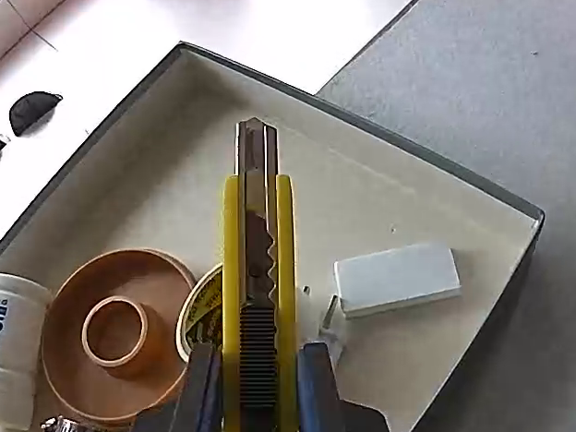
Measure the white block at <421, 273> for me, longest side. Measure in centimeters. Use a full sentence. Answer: The longest measurement of the white block at <421, 273> is around 5.0 centimeters.
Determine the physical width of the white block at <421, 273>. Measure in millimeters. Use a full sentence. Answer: The span of the white block at <421, 273> from edge to edge is 24 millimeters.
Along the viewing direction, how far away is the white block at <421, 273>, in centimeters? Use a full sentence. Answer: Seen from the camera, the white block at <421, 273> lies at a depth of 22.4 centimeters.
